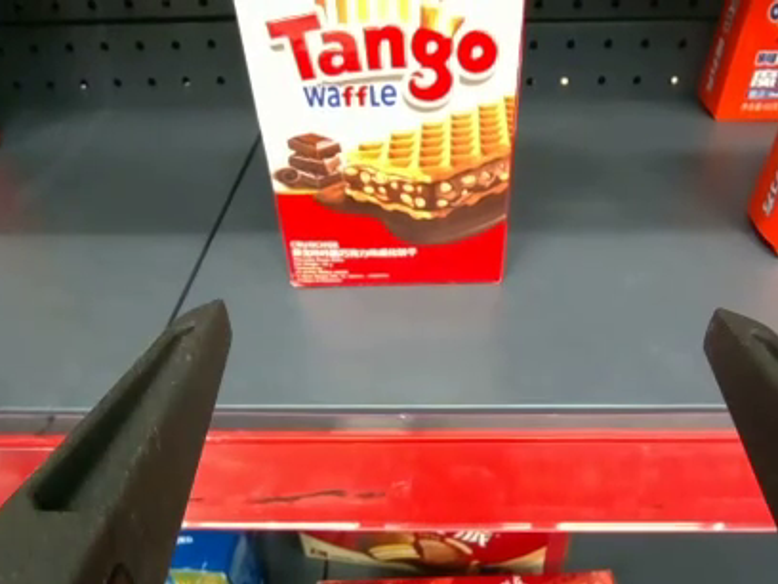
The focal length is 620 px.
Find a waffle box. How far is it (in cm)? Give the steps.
Position in the image: (382, 75)
Endpoints: (264, 143), (511, 143)
Span in the image = 511 − 264 = 247 px
Real span ≈ 10.0 cm
Depth = focal length × real span ÷ span in the image = 620 × 10.0 ÷ 247 = 25.1 cm
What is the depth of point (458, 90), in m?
0.238
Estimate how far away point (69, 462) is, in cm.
8.0
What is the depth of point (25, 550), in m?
0.068
